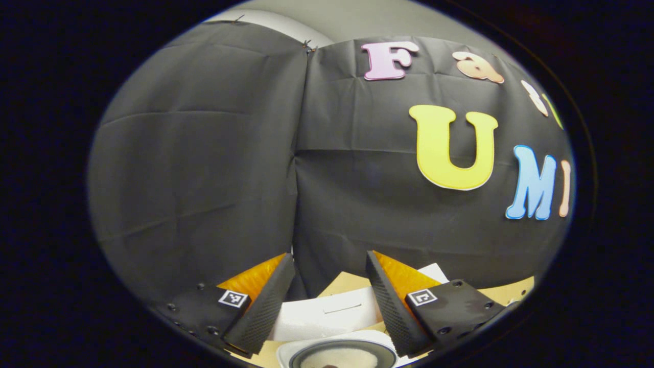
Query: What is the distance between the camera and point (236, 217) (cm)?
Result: about 58.7 cm
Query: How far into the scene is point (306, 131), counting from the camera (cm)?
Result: about 74.5 cm
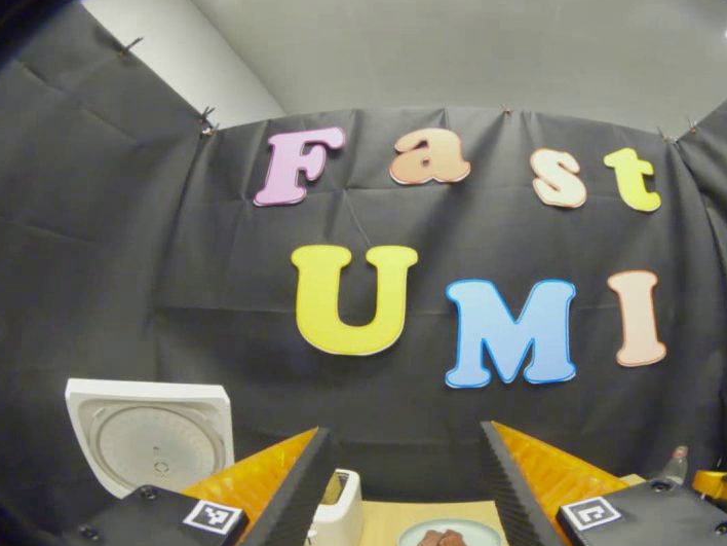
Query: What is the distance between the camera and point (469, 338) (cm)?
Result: about 84.1 cm
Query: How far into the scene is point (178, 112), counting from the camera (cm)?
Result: about 110.9 cm
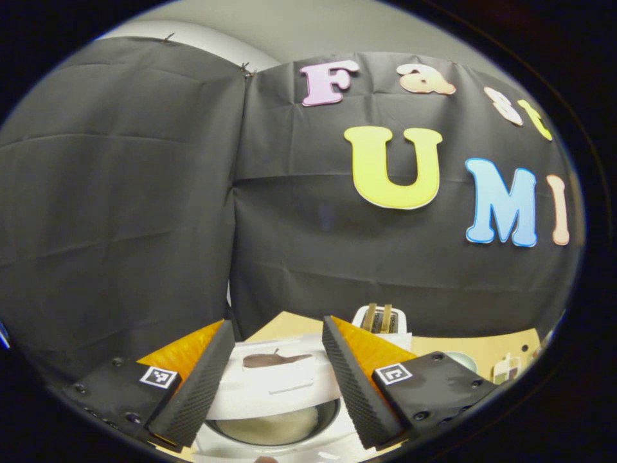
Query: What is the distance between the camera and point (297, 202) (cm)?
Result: about 81.4 cm
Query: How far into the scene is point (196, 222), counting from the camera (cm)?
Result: about 76.4 cm
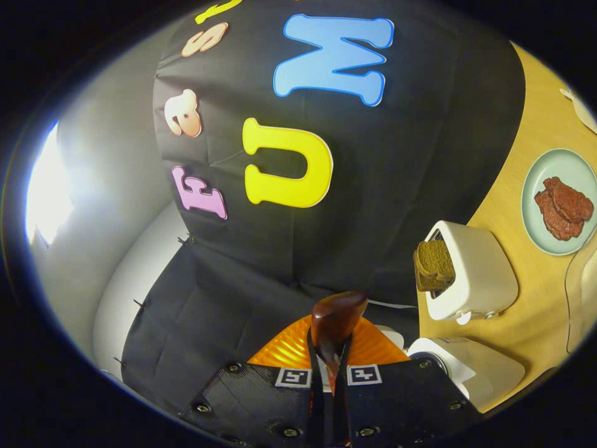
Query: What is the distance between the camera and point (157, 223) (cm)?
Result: about 215.3 cm
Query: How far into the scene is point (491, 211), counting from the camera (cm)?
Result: about 32.3 cm
